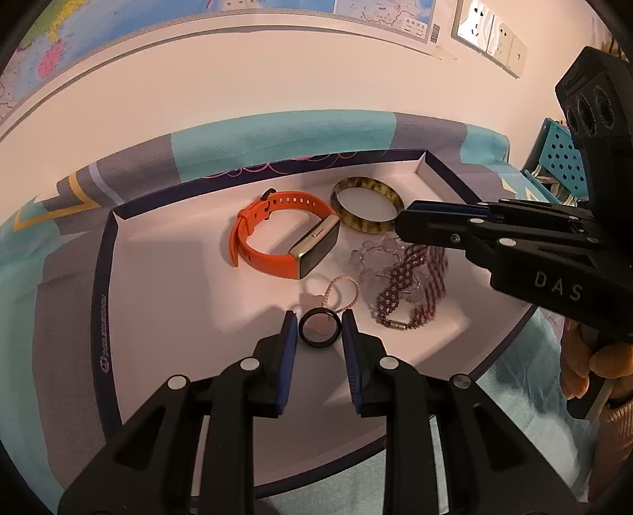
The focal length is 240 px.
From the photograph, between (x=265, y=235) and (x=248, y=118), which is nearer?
(x=265, y=235)

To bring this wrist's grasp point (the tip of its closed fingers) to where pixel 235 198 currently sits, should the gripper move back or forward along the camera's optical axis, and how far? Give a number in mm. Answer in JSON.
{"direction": "forward", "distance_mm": 44}

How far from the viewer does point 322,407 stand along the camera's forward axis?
0.345ft

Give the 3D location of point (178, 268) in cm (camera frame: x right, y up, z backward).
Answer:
(-9.2, -0.8, -14.1)

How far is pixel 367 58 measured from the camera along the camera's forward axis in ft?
0.651

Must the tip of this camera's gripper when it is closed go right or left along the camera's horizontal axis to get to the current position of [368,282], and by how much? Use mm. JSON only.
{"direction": "right", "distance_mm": 32}

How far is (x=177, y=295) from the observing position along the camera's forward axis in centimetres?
13.0

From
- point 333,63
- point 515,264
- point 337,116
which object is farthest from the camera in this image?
point 337,116

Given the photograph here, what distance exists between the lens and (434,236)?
0.363 feet

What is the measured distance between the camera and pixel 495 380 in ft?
0.381

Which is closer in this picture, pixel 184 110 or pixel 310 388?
pixel 310 388

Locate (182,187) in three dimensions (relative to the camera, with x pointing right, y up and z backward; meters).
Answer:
(-0.097, 0.049, -0.151)

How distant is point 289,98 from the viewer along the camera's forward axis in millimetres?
209

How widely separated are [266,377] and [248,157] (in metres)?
0.204

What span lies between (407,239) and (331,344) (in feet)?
0.234

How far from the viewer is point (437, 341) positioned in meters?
0.132

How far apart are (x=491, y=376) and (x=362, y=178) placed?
0.624 ft

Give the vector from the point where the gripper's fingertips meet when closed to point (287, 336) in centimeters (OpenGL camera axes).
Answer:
(-1.3, 0.1, 3.4)

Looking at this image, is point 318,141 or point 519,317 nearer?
point 519,317

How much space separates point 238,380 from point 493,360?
12.6 centimetres

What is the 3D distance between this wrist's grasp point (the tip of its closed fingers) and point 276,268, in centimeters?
3.7

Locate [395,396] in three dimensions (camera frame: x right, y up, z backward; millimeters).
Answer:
(23, -42, -61)

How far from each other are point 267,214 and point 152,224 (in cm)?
9.1

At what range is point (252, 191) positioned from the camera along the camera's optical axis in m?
0.178

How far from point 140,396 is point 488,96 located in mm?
584

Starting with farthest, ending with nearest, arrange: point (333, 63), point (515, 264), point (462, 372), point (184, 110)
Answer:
point (333, 63) → point (184, 110) → point (462, 372) → point (515, 264)

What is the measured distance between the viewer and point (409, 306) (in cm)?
14.2
